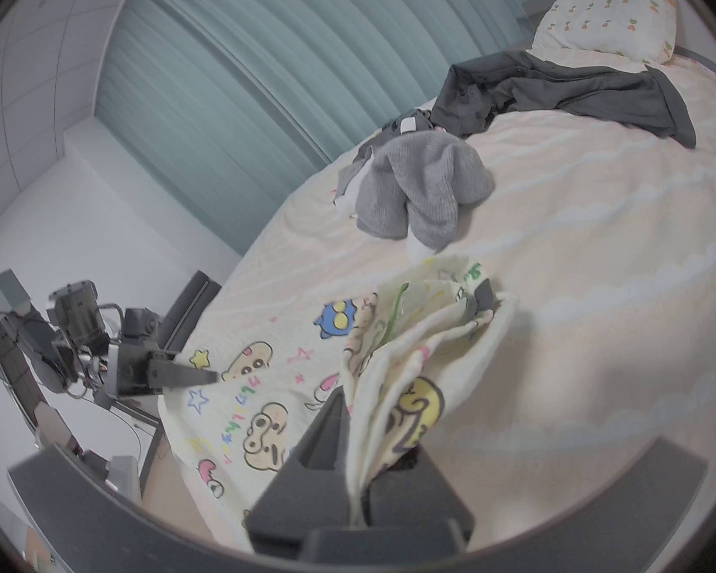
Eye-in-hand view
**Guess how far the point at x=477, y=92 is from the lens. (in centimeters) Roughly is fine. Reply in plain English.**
The depth of the point at x=477, y=92 is 28 cm.

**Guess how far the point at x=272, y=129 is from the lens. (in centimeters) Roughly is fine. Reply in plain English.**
The depth of the point at x=272, y=129 is 126 cm.

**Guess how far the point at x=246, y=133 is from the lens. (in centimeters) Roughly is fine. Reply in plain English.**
The depth of the point at x=246, y=133 is 128 cm.

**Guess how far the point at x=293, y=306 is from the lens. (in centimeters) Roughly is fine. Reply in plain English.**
The depth of the point at x=293, y=306 is 34 cm.

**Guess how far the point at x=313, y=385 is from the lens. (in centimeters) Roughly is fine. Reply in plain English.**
The depth of the point at x=313, y=385 is 16 cm.

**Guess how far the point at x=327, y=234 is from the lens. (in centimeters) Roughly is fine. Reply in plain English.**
The depth of the point at x=327, y=234 is 44 cm.

